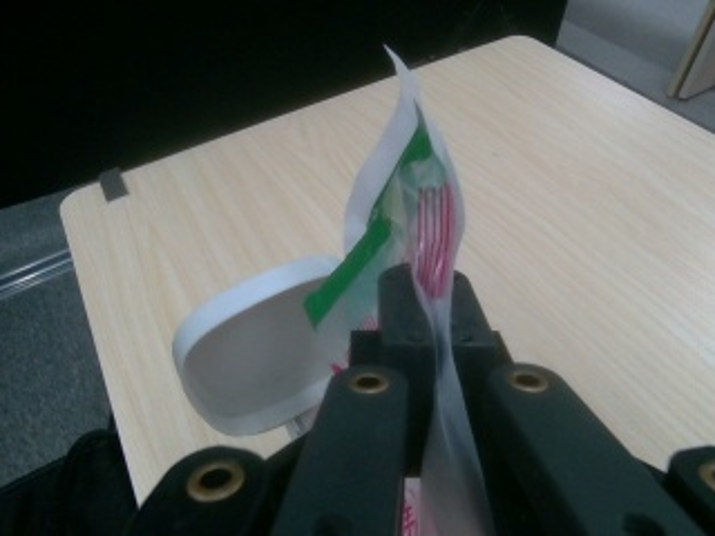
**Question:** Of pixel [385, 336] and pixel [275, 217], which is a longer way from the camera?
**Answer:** pixel [275, 217]

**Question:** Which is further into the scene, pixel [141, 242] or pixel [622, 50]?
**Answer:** pixel [622, 50]

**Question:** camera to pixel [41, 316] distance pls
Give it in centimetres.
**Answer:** 113.6 centimetres

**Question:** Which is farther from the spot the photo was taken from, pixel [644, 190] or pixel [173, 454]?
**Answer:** pixel [644, 190]

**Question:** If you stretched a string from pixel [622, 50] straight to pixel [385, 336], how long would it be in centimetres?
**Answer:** 217.5 centimetres

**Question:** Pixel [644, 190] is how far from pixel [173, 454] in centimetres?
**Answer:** 43.9 centimetres

